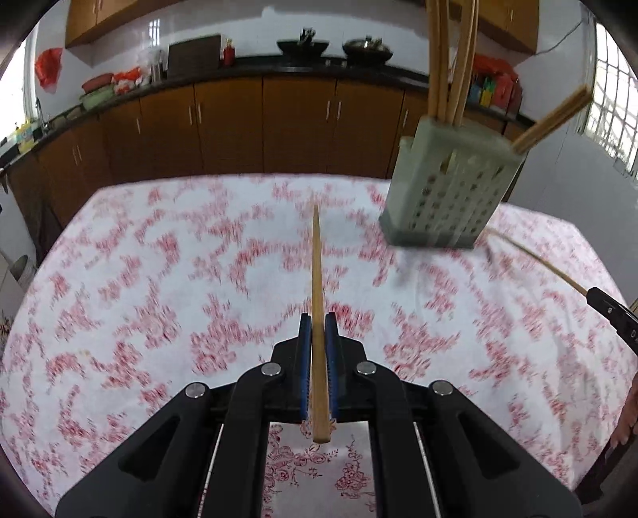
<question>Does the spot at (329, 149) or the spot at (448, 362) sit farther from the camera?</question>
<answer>the spot at (329, 149)</answer>
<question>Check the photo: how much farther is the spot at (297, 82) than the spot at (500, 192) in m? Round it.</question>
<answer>0.81 m</answer>
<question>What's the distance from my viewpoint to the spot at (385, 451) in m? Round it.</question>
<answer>0.04 m</answer>
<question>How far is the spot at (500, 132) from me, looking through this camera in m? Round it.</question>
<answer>1.17 m</answer>
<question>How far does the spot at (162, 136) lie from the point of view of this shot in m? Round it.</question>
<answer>1.11 m</answer>
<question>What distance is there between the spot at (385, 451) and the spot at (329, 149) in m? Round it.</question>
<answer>1.44 m</answer>
